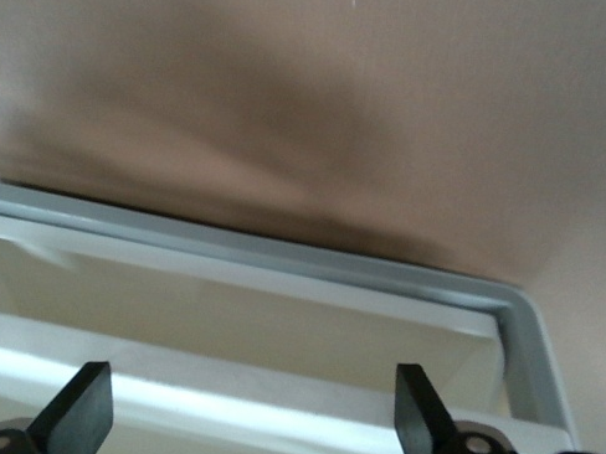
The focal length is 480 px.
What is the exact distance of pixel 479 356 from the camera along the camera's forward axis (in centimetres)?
22.4

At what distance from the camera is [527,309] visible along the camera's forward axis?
8.80 inches

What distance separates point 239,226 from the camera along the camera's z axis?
9.12 inches

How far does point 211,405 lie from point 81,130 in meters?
0.128

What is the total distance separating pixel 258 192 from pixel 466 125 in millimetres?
90

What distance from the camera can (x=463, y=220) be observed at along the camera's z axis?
206 mm

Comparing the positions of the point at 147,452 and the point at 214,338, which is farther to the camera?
the point at 214,338

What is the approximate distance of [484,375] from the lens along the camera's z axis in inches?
8.85

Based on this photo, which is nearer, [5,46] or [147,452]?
[5,46]

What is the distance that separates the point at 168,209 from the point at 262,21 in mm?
108

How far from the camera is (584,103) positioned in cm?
16.1

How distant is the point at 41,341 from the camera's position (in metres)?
0.161

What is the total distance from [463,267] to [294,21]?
0.448ft

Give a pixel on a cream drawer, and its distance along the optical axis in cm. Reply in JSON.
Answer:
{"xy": [229, 315], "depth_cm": 22.9}

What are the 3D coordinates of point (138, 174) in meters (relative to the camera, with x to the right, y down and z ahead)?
(-0.075, -0.024, 0.217)

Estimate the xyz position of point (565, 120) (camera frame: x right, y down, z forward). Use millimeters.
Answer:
(90, -37, 166)

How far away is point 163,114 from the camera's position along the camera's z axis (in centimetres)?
19.0

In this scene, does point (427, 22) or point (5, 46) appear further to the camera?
point (5, 46)
